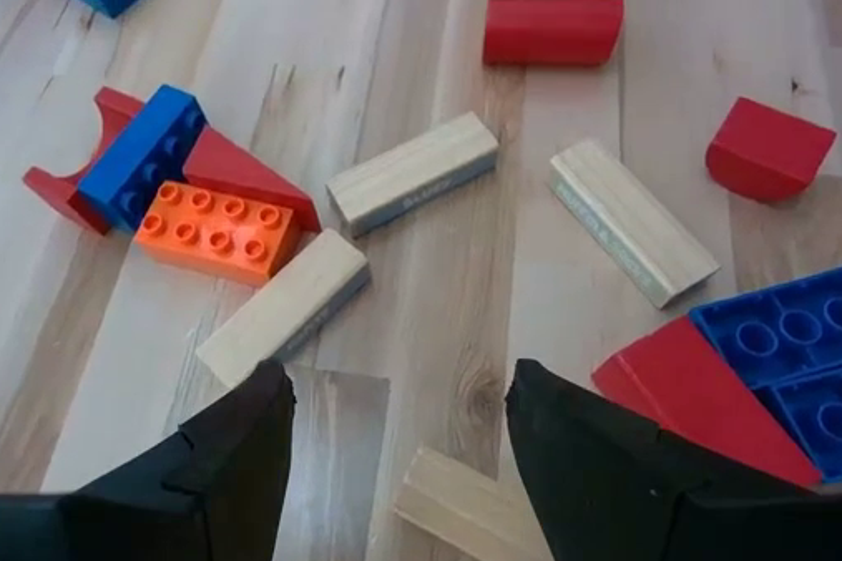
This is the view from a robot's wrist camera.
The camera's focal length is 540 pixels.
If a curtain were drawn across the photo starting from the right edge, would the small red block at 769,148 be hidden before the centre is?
Yes.
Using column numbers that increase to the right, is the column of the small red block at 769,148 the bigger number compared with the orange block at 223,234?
Yes.
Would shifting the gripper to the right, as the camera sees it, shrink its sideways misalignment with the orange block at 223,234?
No.
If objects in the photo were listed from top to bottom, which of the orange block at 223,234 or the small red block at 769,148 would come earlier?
The small red block.
